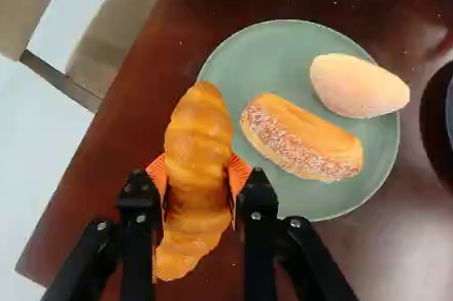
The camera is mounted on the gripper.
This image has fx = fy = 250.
<question>Grasp planning: width of the seeded roll at pixel x=302, y=141?
(A) 6.9 centimetres
(B) 12.4 centimetres
(C) 22.3 centimetres
(D) 40.1 centimetres</question>
<answer>(A)</answer>
<question>Not the length, the width: how wide is the plain roll at pixel x=358, y=84?
(A) 6.6 centimetres
(B) 3.0 centimetres
(C) 9.9 centimetres
(D) 4.5 centimetres</question>
<answer>(A)</answer>
<question>which of the green plate and the plain roll at pixel x=358, y=84 does the camera see from farther away
(A) the plain roll
(B) the green plate</question>
<answer>(B)</answer>
<question>how far away is the seeded roll at pixel x=302, y=141 from the camera in this shot
(A) 101.0 centimetres
(B) 50.5 centimetres
(C) 25.3 centimetres
(D) 12.7 centimetres</question>
<answer>(C)</answer>
<question>Please, the length of the seeded roll at pixel x=302, y=141?
(A) 27.1 centimetres
(B) 6.4 centimetres
(C) 13.2 centimetres
(D) 55.6 centimetres</question>
<answer>(C)</answer>
